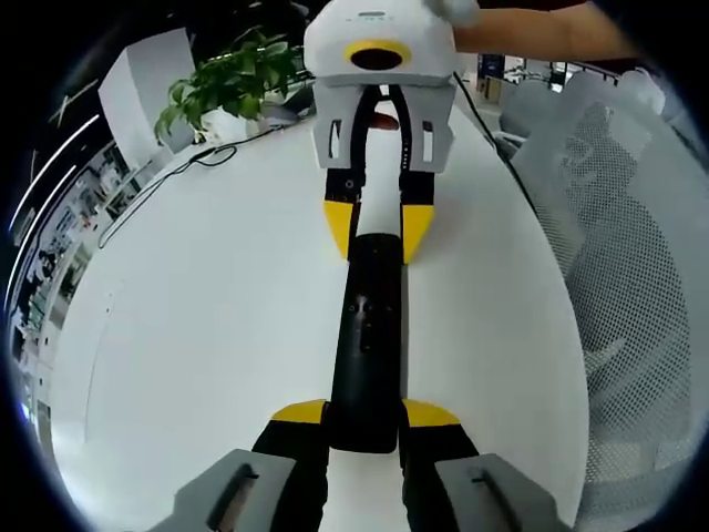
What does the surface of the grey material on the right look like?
It has a mesh texture full of tiny holes.

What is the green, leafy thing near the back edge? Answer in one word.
Plant

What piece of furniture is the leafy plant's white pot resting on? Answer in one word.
Table

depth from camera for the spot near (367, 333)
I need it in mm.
130

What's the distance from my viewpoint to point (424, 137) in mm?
136

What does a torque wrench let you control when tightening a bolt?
How tightly it's turned

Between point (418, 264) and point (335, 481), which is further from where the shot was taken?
point (418, 264)

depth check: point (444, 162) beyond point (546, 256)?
No.

